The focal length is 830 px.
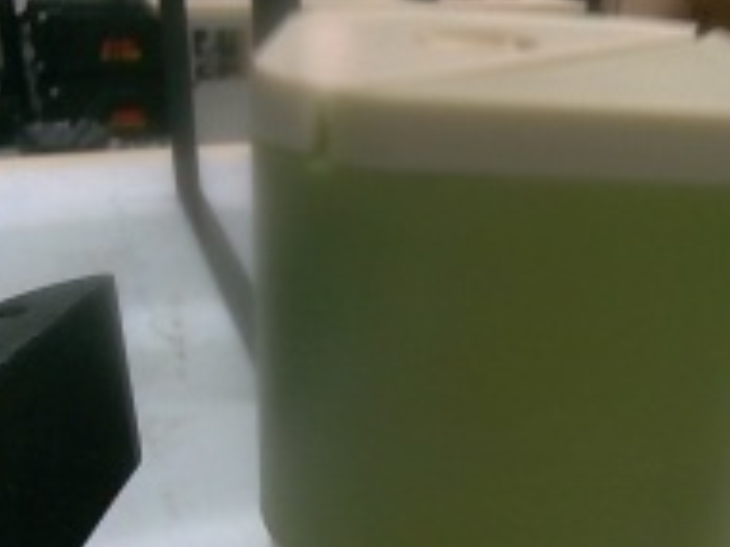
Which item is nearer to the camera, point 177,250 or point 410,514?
point 410,514

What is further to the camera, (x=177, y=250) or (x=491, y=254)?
(x=177, y=250)

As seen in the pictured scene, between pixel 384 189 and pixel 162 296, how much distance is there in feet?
0.844

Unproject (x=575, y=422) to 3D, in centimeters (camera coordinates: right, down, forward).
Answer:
(2.1, 1.5, 8.1)

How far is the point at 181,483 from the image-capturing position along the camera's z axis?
0.218 m

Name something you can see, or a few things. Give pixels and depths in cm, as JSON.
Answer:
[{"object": "container", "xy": [540, 372], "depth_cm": 7.9}]

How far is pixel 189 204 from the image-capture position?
1.313ft

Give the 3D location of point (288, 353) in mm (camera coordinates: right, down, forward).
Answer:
(-7, 8, 84)

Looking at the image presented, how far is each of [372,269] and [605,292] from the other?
0.022 m

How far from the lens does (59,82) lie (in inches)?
104.61

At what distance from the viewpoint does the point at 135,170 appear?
44.7cm

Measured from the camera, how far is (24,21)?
2.676 m

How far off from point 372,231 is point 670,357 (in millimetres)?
32

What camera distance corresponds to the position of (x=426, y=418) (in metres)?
0.081

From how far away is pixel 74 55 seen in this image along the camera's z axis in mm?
2635

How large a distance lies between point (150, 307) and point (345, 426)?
23.7 cm

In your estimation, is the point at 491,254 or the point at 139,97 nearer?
the point at 491,254

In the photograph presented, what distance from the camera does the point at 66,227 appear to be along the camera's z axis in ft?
1.237
